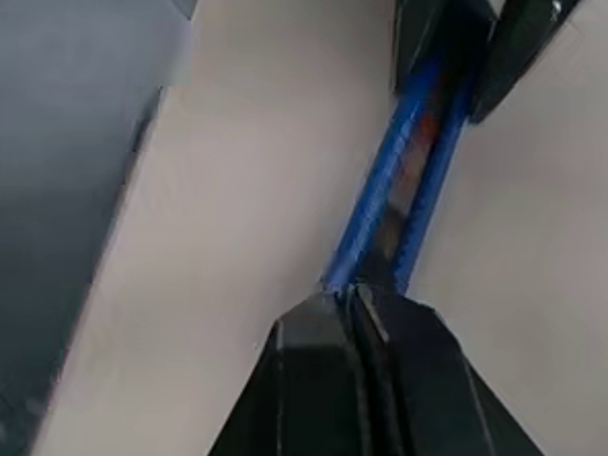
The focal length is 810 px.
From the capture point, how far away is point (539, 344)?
6.20 inches

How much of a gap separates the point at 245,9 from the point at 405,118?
39 millimetres

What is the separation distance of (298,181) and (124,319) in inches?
1.66

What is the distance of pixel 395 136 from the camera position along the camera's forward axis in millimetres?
156

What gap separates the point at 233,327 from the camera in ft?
0.457

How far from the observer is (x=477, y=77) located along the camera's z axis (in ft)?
0.555

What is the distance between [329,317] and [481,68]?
9.9 centimetres

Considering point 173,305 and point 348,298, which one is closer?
point 348,298

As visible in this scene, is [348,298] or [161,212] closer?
[348,298]

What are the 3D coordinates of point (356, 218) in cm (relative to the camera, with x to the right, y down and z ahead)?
(0.9, -0.2, 14.6)

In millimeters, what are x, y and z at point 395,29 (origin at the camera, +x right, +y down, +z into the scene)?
(19, -41, 169)

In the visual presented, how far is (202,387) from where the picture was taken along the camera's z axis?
5.27 inches

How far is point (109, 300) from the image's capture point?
0.134 metres

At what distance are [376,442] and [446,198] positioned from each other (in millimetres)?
99

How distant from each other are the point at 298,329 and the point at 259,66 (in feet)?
0.294

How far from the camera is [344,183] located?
0.156 m

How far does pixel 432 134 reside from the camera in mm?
165

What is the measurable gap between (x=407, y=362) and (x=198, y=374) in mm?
68

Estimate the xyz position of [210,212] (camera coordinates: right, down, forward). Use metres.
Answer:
(-0.017, -0.003, 0.146)

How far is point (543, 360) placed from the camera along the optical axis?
15.6cm
